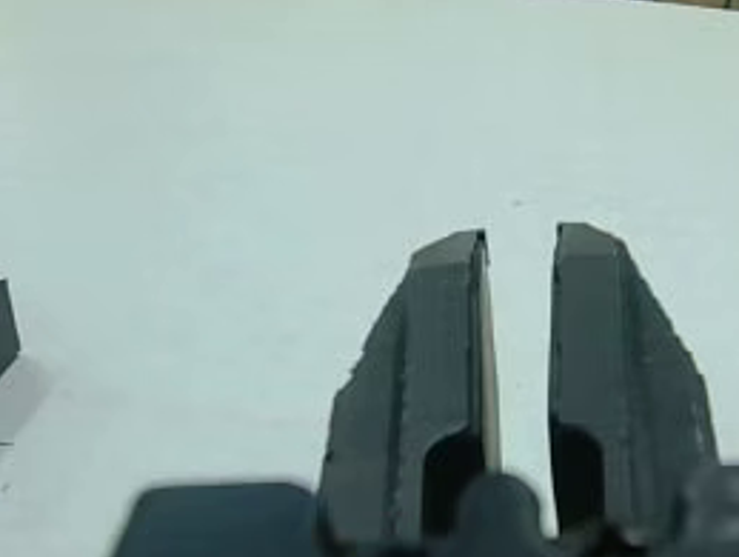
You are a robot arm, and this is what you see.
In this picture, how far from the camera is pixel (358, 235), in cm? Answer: 28.8 cm
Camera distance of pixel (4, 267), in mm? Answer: 266 mm
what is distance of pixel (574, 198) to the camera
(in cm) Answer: 31.9 cm
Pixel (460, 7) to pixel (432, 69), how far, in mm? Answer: 160 mm
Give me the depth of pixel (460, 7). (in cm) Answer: 59.5 cm
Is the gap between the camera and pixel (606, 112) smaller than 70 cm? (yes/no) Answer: yes
